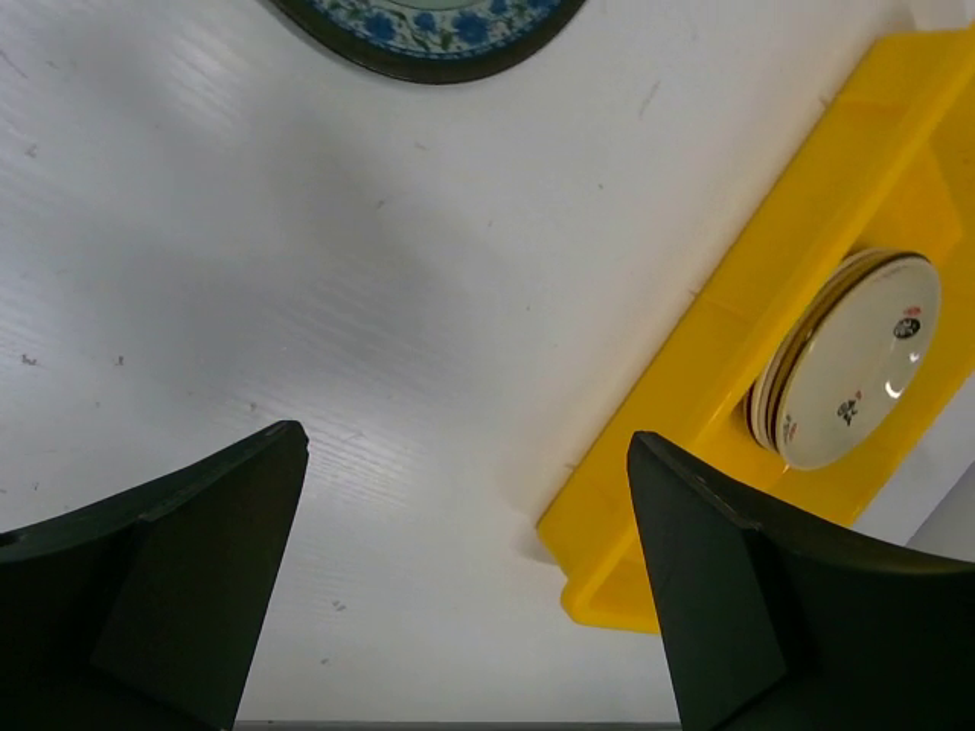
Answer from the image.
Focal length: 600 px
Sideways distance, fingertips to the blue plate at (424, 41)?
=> left: 0.017 m
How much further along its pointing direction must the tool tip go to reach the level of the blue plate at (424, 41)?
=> about 0.136 m
